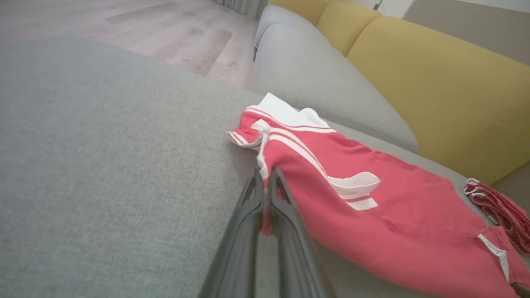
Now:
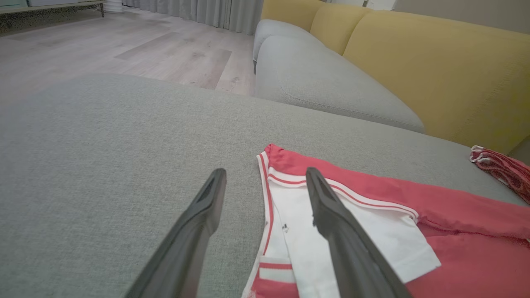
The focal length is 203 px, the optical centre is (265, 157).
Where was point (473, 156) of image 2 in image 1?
[467, 188]
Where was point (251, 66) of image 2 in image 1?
[251, 53]
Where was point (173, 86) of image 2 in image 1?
[156, 66]
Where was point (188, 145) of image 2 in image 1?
[159, 147]
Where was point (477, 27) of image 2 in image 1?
[487, 52]
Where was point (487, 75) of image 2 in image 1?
[490, 104]
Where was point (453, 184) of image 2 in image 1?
[448, 221]
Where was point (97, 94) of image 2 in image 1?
[59, 65]
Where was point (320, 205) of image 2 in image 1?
on the gripper
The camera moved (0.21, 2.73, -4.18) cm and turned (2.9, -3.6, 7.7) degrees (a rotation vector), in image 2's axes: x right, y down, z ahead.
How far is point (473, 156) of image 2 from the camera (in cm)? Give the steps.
In image 1: (467, 188)
Lens distortion: too large to triangulate
Estimated depth ≈ 40.7 cm
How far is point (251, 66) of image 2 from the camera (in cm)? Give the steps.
In image 1: (251, 53)
Lens distortion: small
Without the rotation = (251, 53) rotated by (-2.9, 3.6, -7.7) degrees = (251, 68)
Shift in y = 68 - 66 = 2 px, too small to triangulate
Estimated depth ≈ 186.9 cm
